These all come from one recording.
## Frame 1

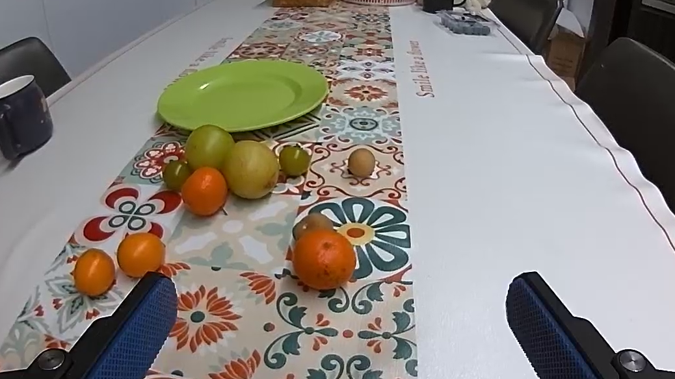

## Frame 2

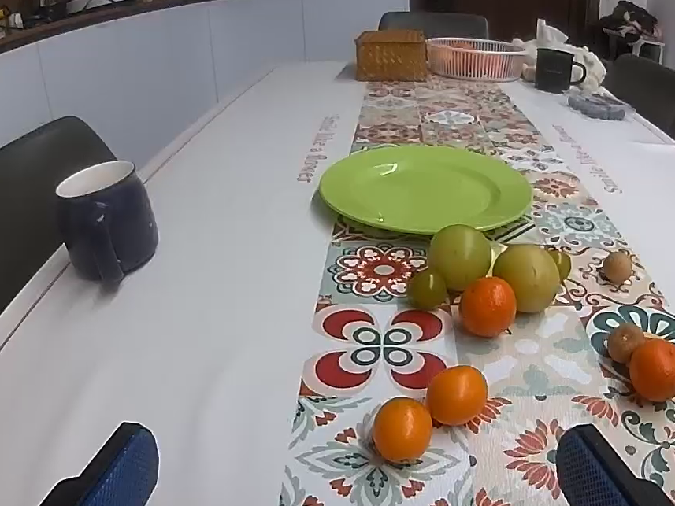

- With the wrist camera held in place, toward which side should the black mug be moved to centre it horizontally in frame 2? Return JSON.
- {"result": "right"}
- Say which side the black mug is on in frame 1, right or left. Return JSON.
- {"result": "left"}
